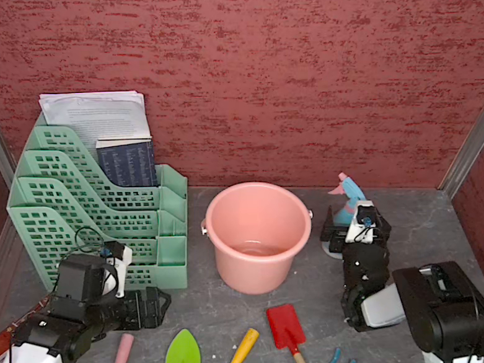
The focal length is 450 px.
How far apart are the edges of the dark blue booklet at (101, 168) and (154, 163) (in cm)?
12.9
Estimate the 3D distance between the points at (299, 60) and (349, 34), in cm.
11.0
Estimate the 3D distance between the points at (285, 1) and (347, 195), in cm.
41.5
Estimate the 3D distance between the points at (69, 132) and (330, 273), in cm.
67.9
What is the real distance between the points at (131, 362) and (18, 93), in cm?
66.2
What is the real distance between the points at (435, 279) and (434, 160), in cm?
63.8
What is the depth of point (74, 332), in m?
0.58
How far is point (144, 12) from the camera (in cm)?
88.7
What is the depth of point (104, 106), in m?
1.00
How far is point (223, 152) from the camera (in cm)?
117.3
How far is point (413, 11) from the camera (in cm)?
89.2
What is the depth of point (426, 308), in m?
0.60
